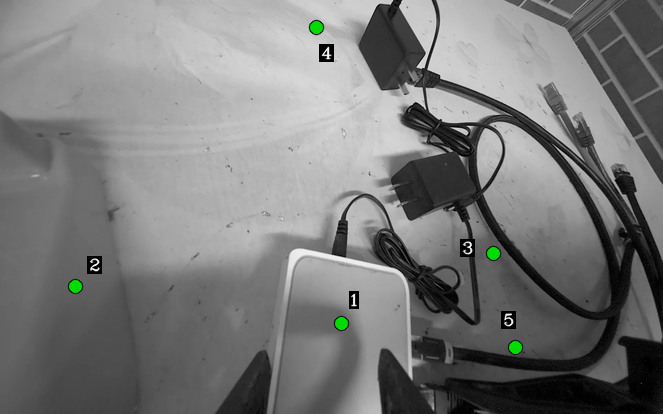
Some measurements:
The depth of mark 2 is 77mm.
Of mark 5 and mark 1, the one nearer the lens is mark 1.
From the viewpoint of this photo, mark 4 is 209mm away.
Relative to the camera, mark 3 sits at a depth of 198mm.
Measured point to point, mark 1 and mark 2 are 98mm apart.
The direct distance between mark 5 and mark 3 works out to 68mm.
